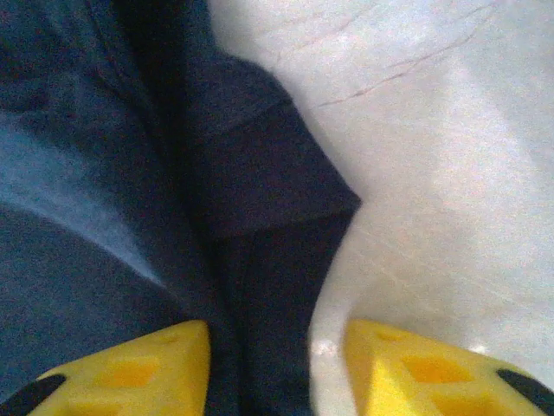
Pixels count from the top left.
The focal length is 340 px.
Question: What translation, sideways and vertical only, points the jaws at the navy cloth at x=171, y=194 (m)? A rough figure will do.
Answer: left 0.03; up 0.04

